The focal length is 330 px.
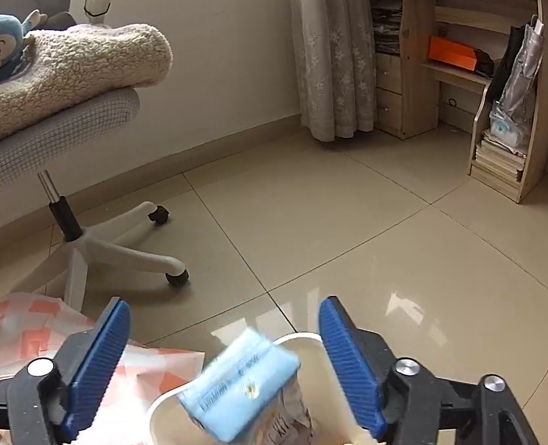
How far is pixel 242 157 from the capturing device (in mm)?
1353

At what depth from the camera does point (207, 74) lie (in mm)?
1183

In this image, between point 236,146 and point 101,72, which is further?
point 236,146

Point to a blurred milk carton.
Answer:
(245, 391)

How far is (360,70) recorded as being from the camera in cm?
116.6

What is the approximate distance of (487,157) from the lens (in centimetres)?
96.3

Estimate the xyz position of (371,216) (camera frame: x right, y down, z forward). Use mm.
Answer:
(294, -18, 948)

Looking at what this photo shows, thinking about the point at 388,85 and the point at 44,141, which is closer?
the point at 44,141

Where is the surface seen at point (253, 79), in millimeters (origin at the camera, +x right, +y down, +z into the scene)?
(-73, -602, 1283)

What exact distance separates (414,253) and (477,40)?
1001 millimetres

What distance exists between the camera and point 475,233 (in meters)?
0.829

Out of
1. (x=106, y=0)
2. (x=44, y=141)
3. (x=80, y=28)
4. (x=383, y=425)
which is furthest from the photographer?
(x=106, y=0)

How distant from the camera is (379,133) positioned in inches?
55.44

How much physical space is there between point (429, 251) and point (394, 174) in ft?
1.317

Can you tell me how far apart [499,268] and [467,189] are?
1.229 feet

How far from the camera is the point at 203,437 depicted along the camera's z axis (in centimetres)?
35.8

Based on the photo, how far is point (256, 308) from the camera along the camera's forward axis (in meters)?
0.728

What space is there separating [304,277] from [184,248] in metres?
0.363
